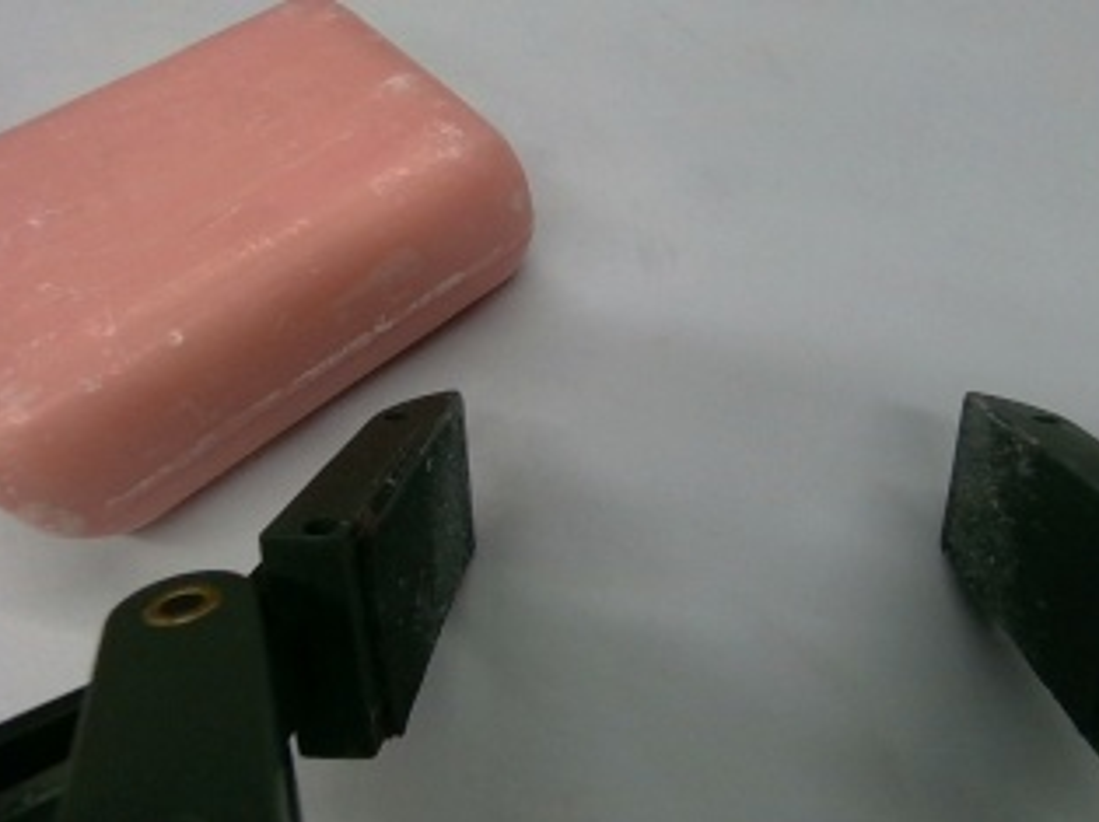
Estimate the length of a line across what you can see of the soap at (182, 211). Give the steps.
True size ≈ 5.3 cm
Endpoints: (122, 81), (282, 427)
Size in the image = √((282 - 122)² + (427 - 81)²) = 381 px
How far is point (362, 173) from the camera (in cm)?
9.7
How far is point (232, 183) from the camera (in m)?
0.096
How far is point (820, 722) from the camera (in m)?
0.096
